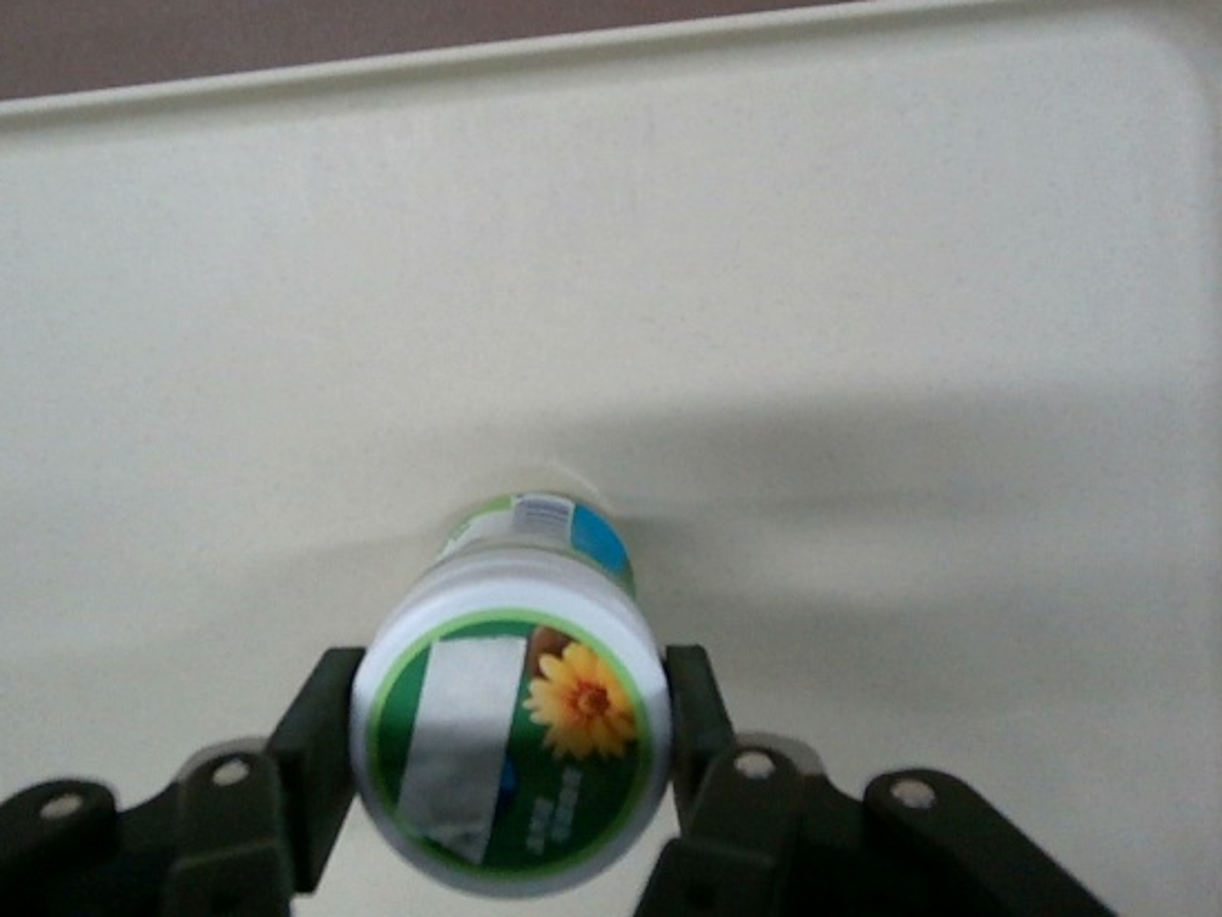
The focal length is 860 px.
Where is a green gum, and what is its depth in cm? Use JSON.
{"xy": [516, 737], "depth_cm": 13.1}
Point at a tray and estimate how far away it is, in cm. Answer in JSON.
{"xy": [919, 295], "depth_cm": 21.6}
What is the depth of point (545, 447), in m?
0.222
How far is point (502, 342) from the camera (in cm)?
22.0
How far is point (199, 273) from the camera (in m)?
0.220
